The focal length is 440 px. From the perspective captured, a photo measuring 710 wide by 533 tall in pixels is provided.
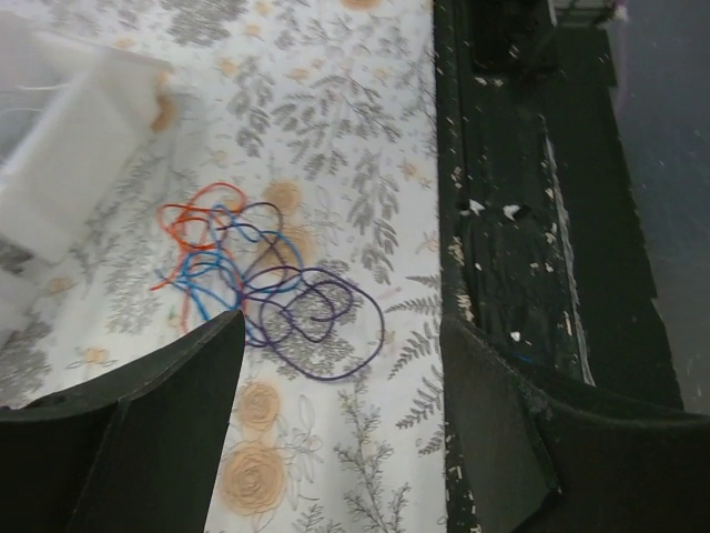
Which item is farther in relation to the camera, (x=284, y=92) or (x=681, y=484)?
(x=284, y=92)

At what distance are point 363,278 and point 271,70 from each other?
0.664 ft

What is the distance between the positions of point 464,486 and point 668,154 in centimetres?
28.5

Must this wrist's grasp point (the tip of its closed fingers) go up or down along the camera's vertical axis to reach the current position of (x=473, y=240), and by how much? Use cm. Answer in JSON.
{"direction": "up", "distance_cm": 3.9}

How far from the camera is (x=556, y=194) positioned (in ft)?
1.037

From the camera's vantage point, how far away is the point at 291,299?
0.295 m

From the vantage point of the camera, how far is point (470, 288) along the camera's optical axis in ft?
0.975

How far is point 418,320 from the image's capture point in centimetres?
28.6

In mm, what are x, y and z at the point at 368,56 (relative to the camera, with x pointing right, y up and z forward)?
(19, 183, 369)

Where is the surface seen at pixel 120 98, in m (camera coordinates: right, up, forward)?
(-0.160, 0.122, 0.305)

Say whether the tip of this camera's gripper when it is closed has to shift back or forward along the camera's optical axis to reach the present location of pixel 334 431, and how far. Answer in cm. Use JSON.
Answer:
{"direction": "forward", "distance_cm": 11.4}

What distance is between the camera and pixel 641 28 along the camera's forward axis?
37.1cm

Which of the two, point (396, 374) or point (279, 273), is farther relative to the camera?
point (279, 273)

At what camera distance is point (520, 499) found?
0.269 ft

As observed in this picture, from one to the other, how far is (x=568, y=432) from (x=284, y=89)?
35.3cm

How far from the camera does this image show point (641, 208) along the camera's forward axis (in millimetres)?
309

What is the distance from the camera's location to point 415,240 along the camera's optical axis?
12.07 inches

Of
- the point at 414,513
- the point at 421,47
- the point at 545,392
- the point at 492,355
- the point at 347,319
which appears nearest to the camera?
the point at 545,392

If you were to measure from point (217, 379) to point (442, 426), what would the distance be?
182 millimetres

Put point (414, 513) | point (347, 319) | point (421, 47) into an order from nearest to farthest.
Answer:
point (414, 513) → point (347, 319) → point (421, 47)

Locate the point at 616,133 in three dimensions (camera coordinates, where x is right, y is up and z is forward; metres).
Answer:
(0.209, 0.106, 0.333)

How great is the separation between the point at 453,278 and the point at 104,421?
0.260 m

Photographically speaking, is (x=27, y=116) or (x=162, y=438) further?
(x=27, y=116)

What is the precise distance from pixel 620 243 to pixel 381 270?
168mm

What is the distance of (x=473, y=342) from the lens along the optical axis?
11.4 centimetres

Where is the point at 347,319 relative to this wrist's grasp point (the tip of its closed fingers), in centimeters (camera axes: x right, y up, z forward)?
(0.2, -1.4, 13.9)

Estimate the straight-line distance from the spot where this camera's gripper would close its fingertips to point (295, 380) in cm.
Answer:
13.9
